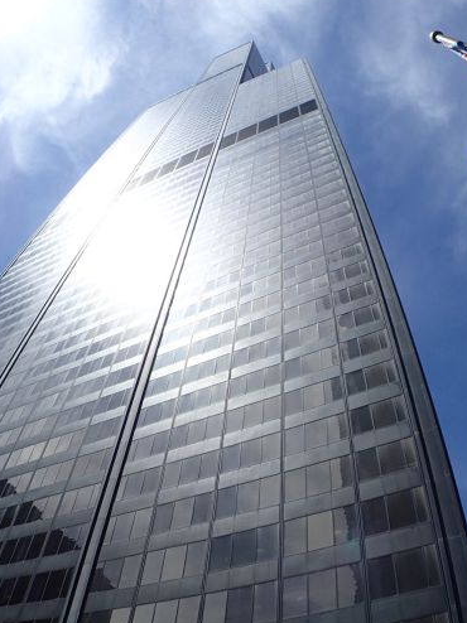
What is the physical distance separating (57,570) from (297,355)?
22.9m

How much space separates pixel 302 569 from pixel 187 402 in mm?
18727

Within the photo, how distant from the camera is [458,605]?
25.8 metres

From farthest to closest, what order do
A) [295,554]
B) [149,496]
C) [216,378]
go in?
[216,378] > [149,496] > [295,554]

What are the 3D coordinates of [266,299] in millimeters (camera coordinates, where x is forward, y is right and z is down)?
(53342, 2951, -909)

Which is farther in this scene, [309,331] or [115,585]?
[309,331]

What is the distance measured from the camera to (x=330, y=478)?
112ft

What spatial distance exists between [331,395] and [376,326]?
6946 mm

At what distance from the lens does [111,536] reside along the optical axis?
38233 millimetres

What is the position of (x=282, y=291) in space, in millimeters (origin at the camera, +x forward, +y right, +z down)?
(53265, 4285, -1572)

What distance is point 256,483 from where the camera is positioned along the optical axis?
36.3 m

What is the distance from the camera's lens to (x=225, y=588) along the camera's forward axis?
1226 inches

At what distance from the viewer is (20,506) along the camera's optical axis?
45.9 metres

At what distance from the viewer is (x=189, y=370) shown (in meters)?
49.7

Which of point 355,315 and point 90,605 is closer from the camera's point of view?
point 90,605

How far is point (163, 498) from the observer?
127 ft

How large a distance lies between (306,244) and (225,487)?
94.4 ft

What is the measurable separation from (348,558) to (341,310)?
70.7ft

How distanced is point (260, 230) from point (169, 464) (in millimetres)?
32884

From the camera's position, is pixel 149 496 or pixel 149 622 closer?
pixel 149 622

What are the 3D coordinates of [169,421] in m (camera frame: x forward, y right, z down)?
(45.25, -4.97, 8.66)

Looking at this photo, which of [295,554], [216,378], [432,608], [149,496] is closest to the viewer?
[432,608]

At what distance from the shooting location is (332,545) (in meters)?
30.5
